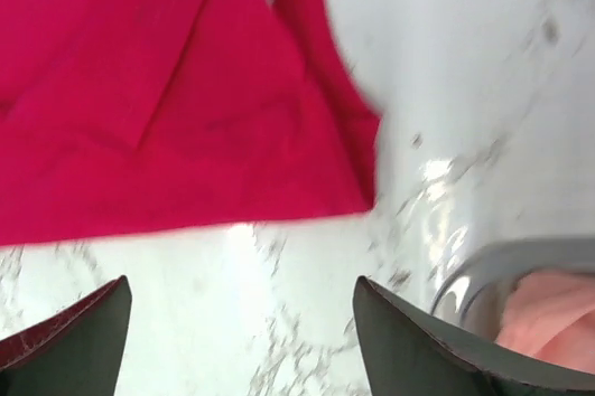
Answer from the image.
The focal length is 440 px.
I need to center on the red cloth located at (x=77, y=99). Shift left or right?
left
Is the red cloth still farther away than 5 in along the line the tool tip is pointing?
yep
